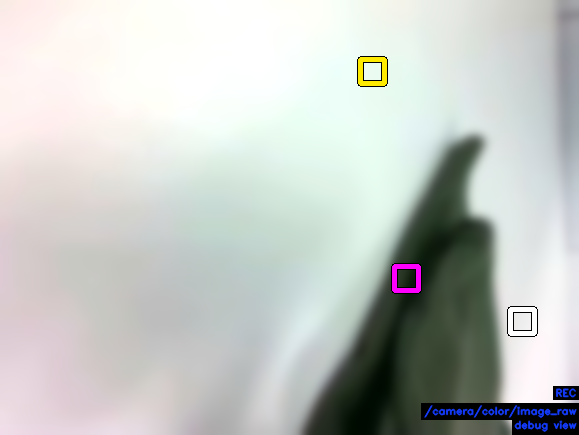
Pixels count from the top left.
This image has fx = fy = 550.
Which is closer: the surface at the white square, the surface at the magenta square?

The closer one is the surface at the magenta square.

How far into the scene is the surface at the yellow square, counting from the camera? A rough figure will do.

The camera is 0.22m from the surface at the yellow square.

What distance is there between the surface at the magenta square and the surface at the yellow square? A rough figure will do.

Best guess: 0.09m.

